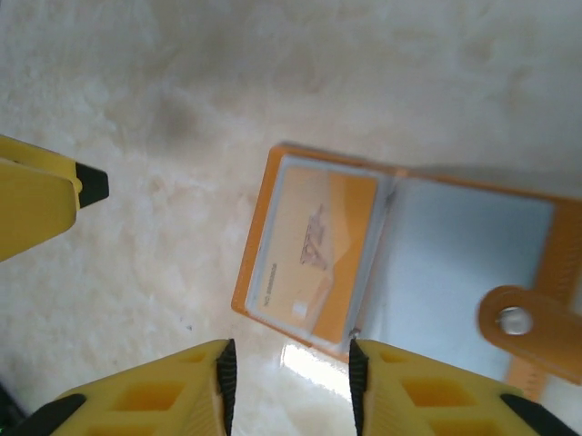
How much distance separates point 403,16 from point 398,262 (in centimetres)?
12.6

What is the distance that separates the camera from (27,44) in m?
0.40

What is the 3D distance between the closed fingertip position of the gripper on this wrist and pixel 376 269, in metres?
0.09

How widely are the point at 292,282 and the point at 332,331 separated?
3.3 centimetres

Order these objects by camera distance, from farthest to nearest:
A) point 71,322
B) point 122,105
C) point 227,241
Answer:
point 71,322 > point 122,105 > point 227,241

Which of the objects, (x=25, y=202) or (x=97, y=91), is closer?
(x=25, y=202)

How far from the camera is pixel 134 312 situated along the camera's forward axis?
28.2 cm

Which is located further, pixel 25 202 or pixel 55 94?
pixel 55 94

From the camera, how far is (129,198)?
292 mm

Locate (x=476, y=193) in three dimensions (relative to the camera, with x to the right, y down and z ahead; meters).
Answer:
(0.077, -0.012, 0.148)

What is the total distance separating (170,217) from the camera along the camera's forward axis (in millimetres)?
266

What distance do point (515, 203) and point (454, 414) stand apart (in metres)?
0.11

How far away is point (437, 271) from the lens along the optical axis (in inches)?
6.05

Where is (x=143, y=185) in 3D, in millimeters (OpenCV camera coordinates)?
(-118, -29, 284)

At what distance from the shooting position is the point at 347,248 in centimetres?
18.1

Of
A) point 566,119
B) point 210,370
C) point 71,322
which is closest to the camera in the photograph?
point 210,370

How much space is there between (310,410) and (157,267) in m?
0.15

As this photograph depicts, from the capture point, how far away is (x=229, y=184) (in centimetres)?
23.8

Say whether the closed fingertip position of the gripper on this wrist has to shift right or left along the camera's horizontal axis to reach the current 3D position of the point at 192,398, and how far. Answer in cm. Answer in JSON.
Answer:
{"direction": "left", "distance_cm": 1.8}

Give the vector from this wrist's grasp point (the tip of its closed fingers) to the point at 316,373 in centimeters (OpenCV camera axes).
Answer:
(1.4, 4.9, 10.6)

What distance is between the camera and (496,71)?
160mm

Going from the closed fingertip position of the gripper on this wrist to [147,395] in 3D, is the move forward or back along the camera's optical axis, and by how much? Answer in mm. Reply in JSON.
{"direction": "back", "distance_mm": 22}

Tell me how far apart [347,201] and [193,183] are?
0.12m

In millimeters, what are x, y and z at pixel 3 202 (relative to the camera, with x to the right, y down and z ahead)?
(-72, -5, 88)

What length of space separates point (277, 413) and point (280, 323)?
0.06 m

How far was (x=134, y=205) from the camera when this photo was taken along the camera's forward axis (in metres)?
0.29
